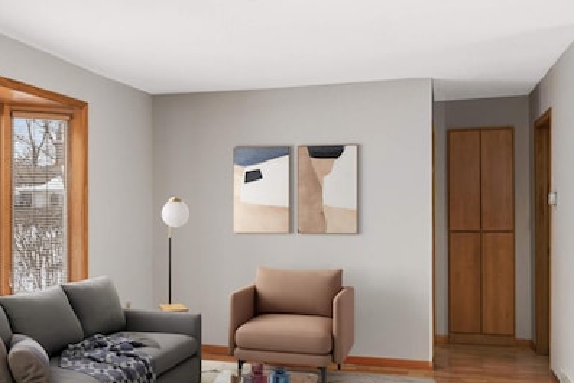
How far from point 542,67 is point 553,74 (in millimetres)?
103

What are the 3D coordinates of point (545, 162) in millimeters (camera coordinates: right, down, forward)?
(2440, -269, 6050)

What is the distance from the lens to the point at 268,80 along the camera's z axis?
18.2 feet

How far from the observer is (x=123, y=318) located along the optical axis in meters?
4.60

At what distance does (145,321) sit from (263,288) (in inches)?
45.3

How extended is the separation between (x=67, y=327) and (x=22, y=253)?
3.59ft

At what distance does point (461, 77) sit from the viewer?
553 centimetres

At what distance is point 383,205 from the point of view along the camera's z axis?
557 cm

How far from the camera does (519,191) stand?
6.53 m

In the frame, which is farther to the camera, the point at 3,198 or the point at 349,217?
the point at 349,217

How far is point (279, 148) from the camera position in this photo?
229 inches

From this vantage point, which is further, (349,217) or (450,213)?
(450,213)

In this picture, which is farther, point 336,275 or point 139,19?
point 336,275

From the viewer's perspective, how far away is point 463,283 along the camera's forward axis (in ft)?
21.7

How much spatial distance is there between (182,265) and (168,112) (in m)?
1.53

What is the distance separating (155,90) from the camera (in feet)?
19.6

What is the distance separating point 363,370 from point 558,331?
160 cm

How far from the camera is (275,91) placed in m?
5.89

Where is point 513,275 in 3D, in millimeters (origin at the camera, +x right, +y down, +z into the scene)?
(2326, 867, 6515)

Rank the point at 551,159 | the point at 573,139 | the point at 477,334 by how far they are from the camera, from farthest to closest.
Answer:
the point at 477,334 > the point at 551,159 > the point at 573,139

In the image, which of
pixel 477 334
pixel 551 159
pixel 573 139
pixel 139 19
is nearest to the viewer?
pixel 139 19

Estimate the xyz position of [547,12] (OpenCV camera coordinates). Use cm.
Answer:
(151, -104, 376)

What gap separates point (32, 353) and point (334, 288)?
2.77 metres
